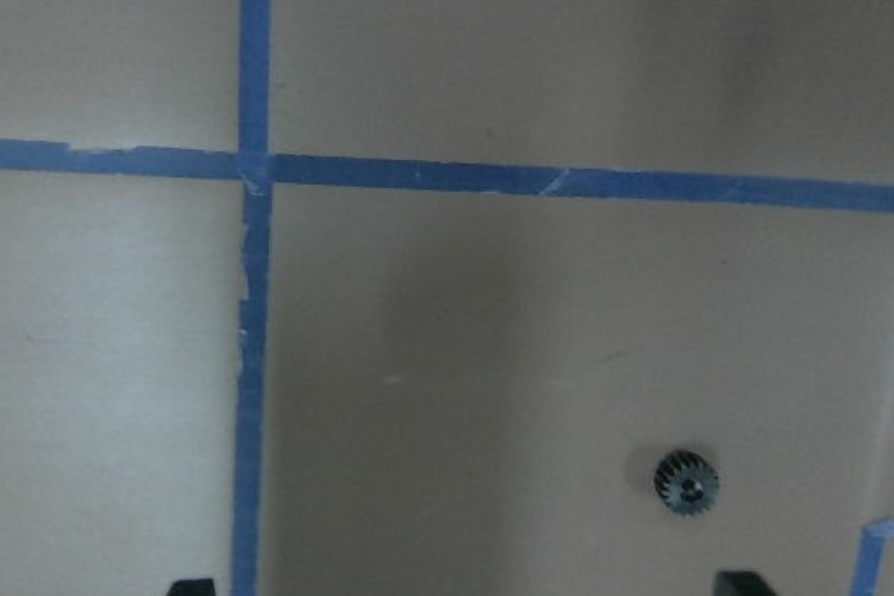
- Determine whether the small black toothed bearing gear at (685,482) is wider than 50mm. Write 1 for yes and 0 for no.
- 0
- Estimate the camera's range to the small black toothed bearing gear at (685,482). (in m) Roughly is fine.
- It's about 0.30m away.
